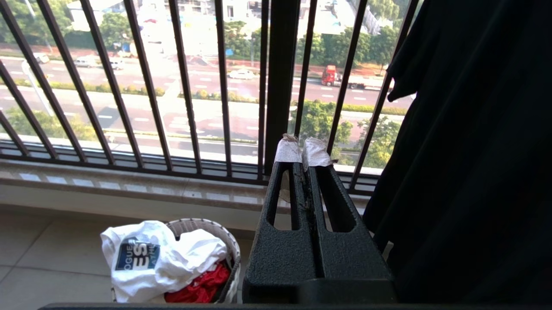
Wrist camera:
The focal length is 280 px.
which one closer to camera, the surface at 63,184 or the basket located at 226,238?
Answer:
the basket located at 226,238
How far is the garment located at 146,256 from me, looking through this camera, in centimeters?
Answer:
about 80.4 cm
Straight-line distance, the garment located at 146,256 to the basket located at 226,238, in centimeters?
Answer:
about 24.4 cm
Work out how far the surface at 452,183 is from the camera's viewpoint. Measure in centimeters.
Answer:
about 44.1 cm
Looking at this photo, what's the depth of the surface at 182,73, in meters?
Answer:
about 0.885 m
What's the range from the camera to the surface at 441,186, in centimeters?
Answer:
about 46.4 cm
